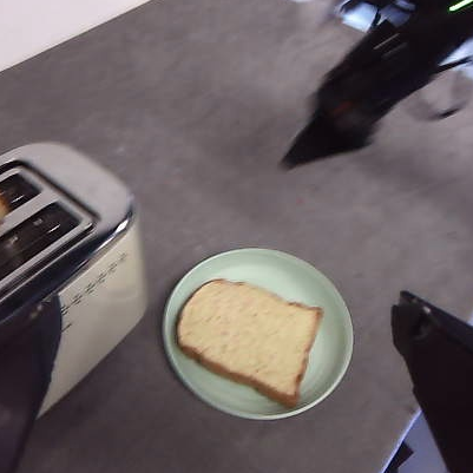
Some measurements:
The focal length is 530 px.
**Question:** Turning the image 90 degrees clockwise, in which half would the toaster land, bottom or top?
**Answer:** Top.

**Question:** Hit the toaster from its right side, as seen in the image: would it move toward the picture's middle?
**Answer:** No.

